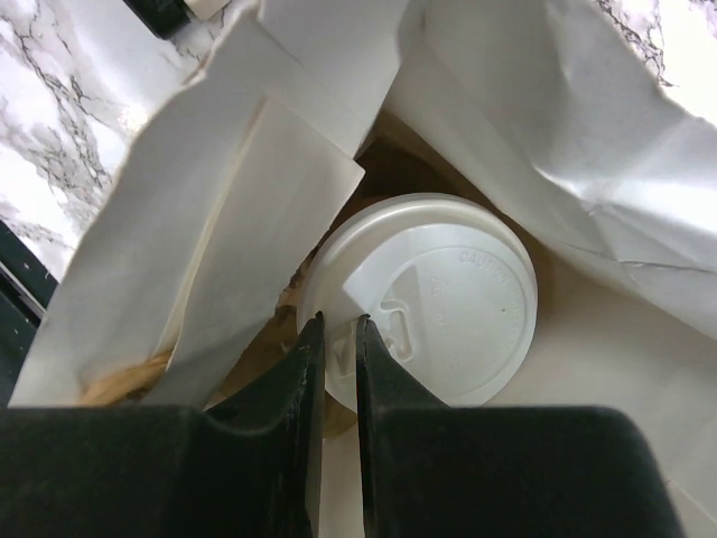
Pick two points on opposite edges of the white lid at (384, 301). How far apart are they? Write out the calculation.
True span ≈ 8.4 cm
Endpoints: (300, 305), (536, 296)
Span in pixels = √((536 − 300)² + (305 − 296)²) = 236 px
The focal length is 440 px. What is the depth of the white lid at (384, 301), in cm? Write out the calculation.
Distance = focal length × true span / span in pixels = 440 × 8.4 / 236 = 15.7 cm
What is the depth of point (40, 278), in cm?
31.1
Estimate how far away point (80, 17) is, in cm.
27.5
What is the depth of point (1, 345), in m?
0.320
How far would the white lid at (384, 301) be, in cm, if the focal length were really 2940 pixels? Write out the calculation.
Distance = focal length × true span / span in pixels = 2940 × 8.4 / 236 = 104.6 cm
